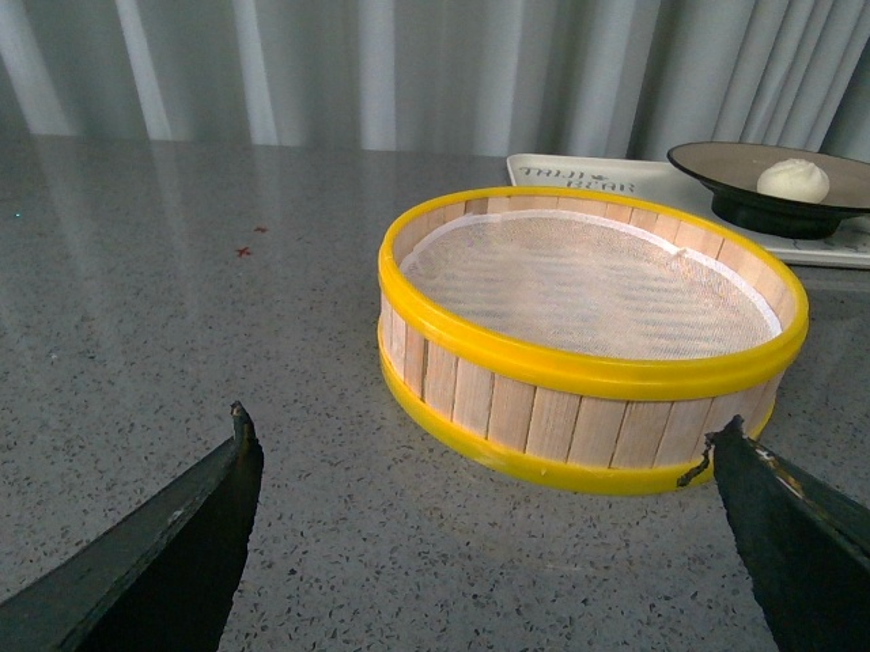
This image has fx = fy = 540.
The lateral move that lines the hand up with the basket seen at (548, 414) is 3.7 cm right.
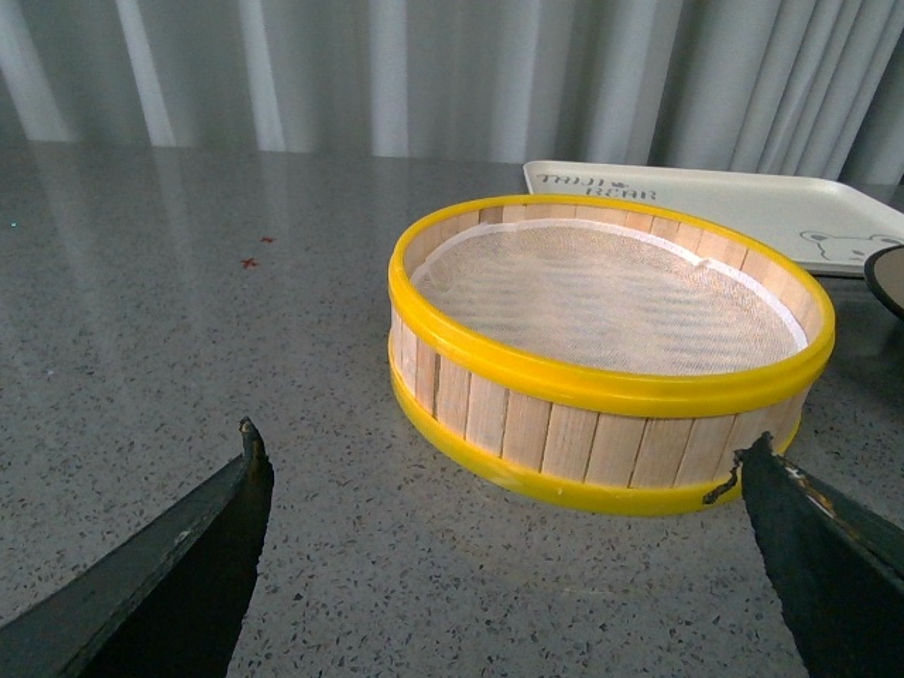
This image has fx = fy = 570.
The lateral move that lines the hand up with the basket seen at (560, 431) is 3.3 cm right.
